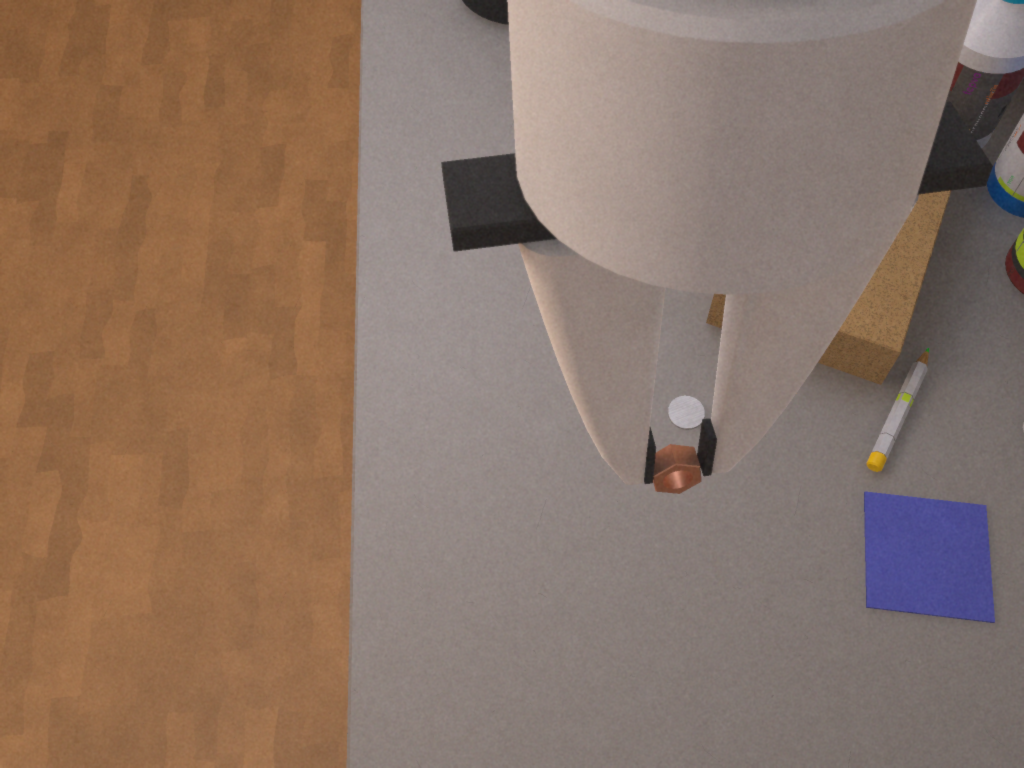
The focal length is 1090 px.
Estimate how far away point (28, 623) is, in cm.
136.0
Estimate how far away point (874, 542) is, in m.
0.62
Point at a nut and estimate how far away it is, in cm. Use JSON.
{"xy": [676, 469], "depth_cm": 29.1}
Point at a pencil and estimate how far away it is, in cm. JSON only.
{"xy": [898, 413], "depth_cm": 65.4}
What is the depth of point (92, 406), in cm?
150.1
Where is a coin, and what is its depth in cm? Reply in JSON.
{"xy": [686, 412], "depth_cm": 66.4}
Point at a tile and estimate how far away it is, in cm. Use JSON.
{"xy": [927, 557], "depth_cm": 61.9}
